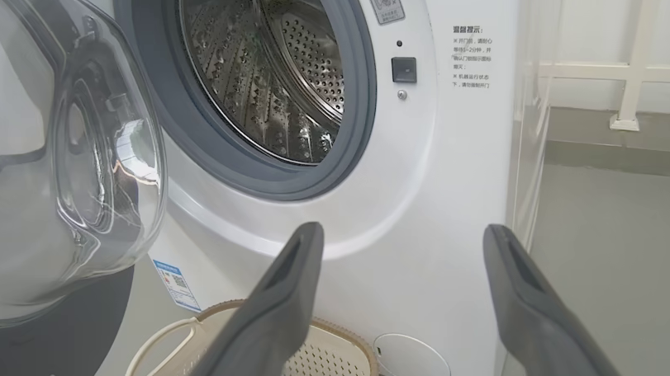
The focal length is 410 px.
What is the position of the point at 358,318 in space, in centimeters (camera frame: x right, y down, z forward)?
(3.0, 16.9, 51.9)

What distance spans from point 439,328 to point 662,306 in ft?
1.452

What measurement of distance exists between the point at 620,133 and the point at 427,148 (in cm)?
93.1

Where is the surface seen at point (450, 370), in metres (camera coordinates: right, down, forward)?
(0.142, 0.229, 0.486)

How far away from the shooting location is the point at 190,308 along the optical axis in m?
0.763

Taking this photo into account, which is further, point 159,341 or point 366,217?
point 159,341

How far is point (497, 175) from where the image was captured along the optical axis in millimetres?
326

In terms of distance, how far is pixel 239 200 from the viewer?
0.553 m

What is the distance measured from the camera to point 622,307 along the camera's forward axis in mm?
610

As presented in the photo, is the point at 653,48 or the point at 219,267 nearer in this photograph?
the point at 219,267

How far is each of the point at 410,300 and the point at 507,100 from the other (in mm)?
258

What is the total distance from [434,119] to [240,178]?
0.276 m

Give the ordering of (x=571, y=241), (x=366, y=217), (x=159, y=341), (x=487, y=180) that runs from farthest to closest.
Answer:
(x=571, y=241), (x=159, y=341), (x=366, y=217), (x=487, y=180)

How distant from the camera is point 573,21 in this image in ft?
3.327

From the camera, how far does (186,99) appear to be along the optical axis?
22.31 inches

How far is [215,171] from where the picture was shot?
1.785ft

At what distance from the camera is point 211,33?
0.721 meters

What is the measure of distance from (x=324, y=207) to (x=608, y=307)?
51.5 cm

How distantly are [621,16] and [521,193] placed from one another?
878mm

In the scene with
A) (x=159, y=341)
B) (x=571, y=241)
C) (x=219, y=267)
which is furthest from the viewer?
(x=571, y=241)

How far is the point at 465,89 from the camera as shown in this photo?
30.6cm

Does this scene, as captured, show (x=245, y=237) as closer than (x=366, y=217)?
No

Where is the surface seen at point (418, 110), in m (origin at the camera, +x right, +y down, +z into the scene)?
(0.073, -0.069, 0.355)
